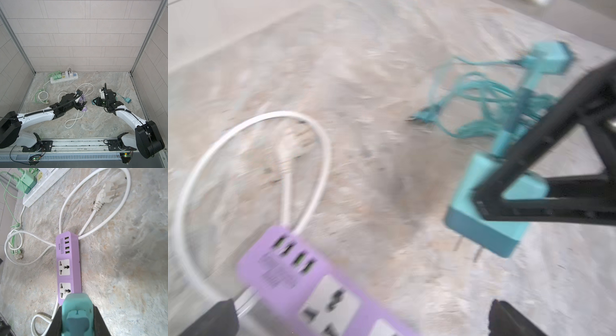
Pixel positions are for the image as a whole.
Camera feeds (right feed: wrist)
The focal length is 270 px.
Q1. The strip at <339, 312> right of the gripper?
A1. no

